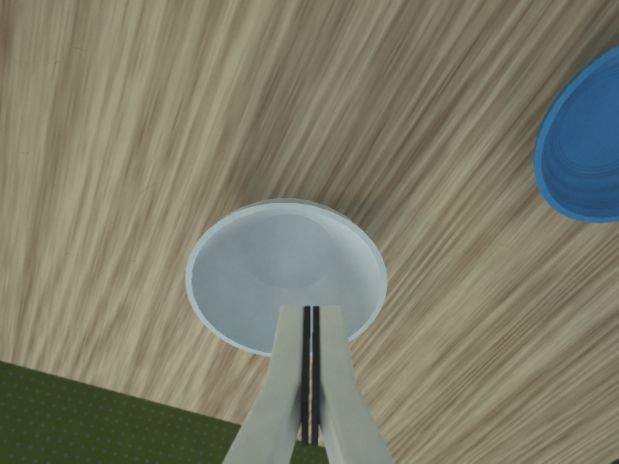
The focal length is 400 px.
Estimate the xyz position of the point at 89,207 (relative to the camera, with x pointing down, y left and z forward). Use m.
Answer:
(-0.013, 0.115, 0.211)

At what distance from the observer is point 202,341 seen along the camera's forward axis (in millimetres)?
267

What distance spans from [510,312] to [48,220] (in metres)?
0.274

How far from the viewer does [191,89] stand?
0.180m

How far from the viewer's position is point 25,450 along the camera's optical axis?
1.725ft

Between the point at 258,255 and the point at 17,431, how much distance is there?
1.772 ft

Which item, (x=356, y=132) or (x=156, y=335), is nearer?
(x=356, y=132)

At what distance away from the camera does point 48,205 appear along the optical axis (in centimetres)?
21.0

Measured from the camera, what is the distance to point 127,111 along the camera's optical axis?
18.5 centimetres

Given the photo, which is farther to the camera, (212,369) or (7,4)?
(212,369)

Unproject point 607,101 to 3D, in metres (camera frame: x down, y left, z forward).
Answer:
(-0.058, -0.133, 0.180)

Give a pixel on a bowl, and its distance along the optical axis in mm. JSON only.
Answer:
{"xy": [282, 271], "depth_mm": 230}

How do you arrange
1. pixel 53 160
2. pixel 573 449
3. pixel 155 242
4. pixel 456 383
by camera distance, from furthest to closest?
1. pixel 573 449
2. pixel 456 383
3. pixel 155 242
4. pixel 53 160

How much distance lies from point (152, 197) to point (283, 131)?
0.253 ft

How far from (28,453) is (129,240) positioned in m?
0.492

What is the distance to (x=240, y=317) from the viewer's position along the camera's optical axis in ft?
0.739

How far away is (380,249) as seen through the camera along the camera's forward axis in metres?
0.228

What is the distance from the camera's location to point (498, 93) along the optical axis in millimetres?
182
